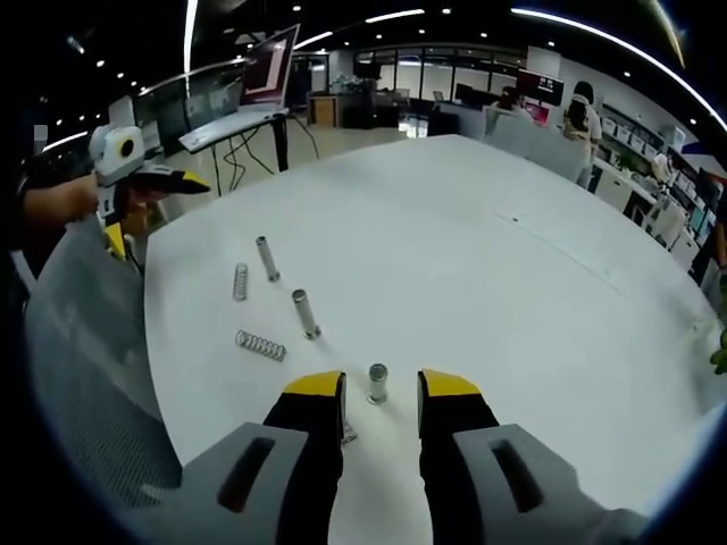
Q1. Can you estimate how far the surface at (411, 130) is from the surface at (234, 115), in millimeters?
A1. 4298 mm

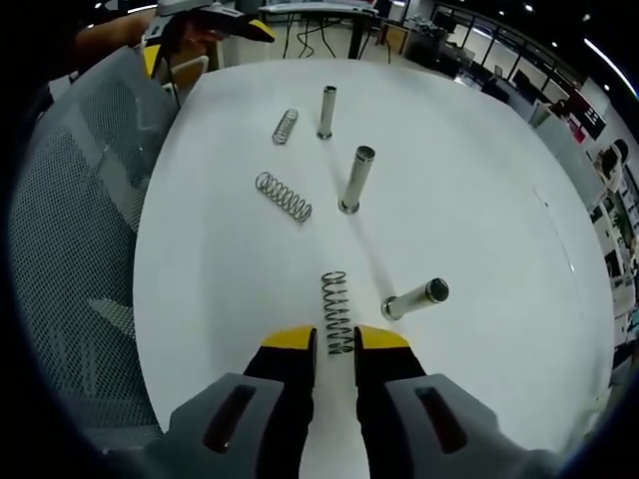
Q2. Can you estimate how far the surface at (213, 157) is from the surface at (280, 291), in millimeters?
A2. 155 mm

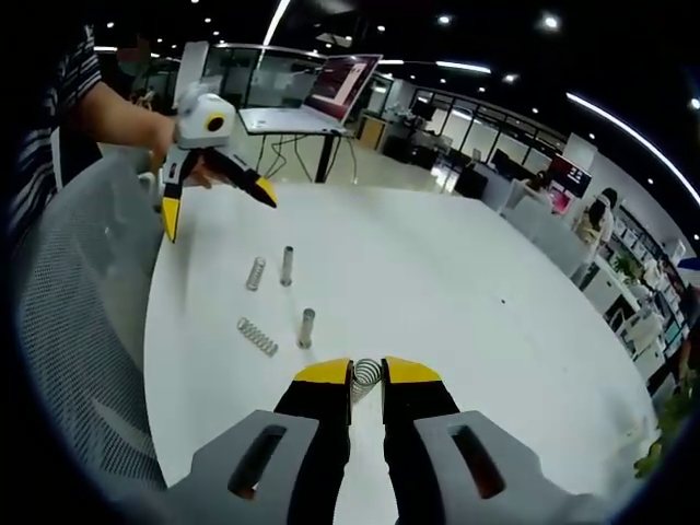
Q3. Can you estimate how far the surface at (275, 364) is from the surface at (490, 302), in millimeters?
A3. 395 mm

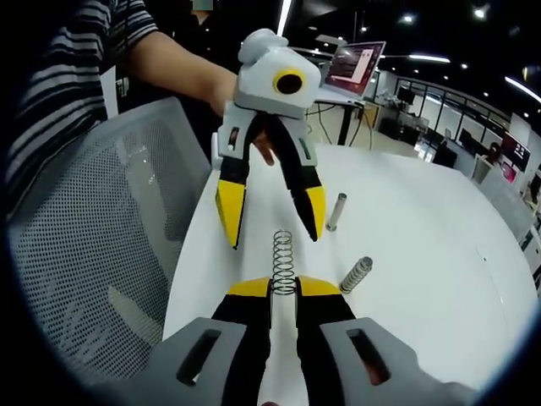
Q4. Can you estimate how far the surface at (374, 125) is from the surface at (375, 127), in millimeters?
A4. 51 mm

